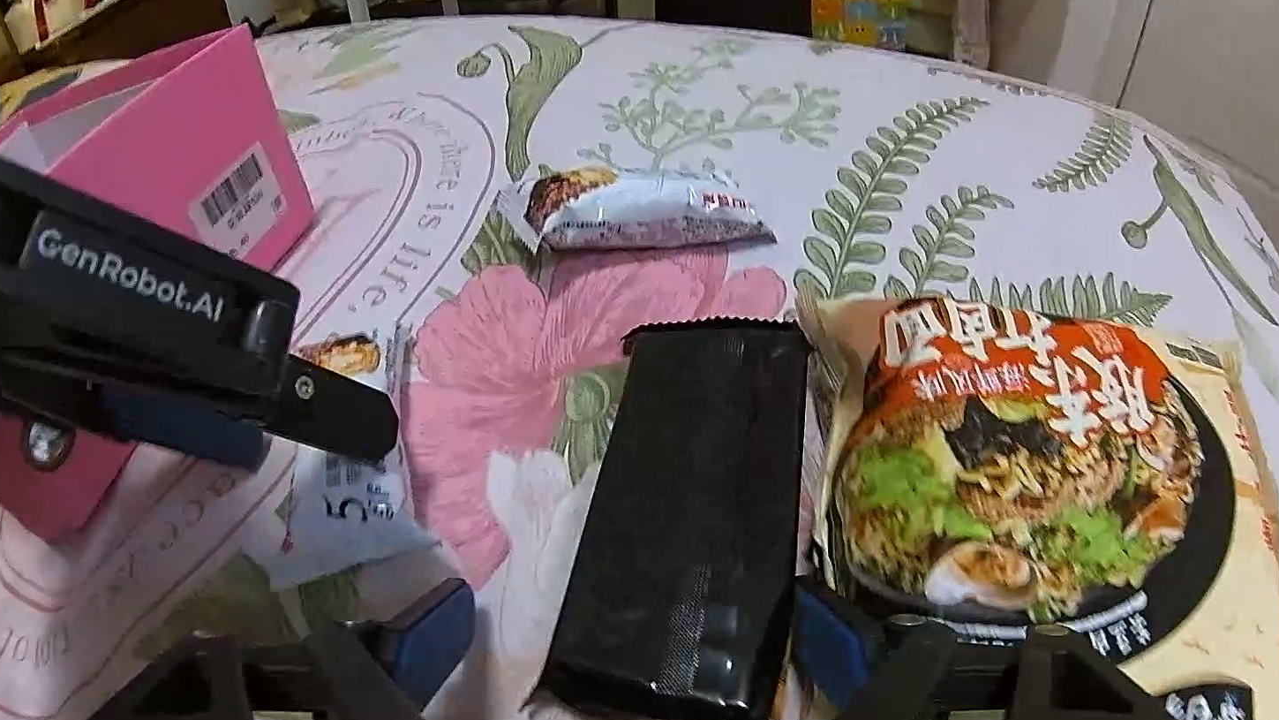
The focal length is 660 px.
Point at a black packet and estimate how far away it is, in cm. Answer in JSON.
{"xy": [695, 510], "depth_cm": 14.7}
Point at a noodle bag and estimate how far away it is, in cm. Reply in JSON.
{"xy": [1034, 483], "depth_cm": 13.1}
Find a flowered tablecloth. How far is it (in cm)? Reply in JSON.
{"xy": [946, 121], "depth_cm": 31.7}
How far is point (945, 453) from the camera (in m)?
0.137
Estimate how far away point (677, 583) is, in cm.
13.5
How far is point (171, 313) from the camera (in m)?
0.084
